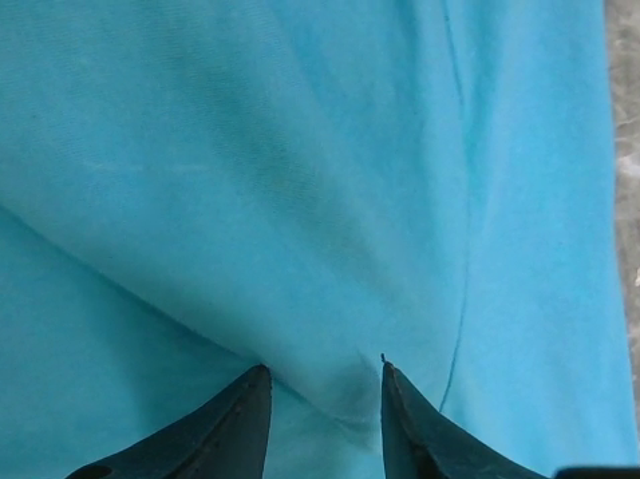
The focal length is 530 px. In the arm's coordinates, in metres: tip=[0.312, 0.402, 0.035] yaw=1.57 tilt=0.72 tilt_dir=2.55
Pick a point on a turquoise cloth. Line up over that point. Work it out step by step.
Turquoise cloth: at (169, 192)
Spot straight below the gripper: (312, 368)
Gap right in the image ≈ -0.036 m
Gap up in the image ≈ 0.052 m
Image right, in the arm's axes = (cos(yaw), sin(yaw)) = (cos(1.57), sin(1.57)) = (0.001, 1.000)
Image up, in the arm's axes = (-sin(yaw), cos(yaw)) = (-1.000, 0.001)
Move = gap right * image right + gap up * image up = -0.036 * (0.001, 1.000) + 0.052 * (-1.000, 0.001) = (-0.052, -0.036) m
New position = tip + move = (0.312, 0.402) + (-0.052, -0.036) = (0.260, 0.366) m
Distance to move = sqrt((-0.052)^2 + (-0.036)^2) = 0.063 m
Lined up already (within 0.02 m)? 0.063 >= 0.02, so no
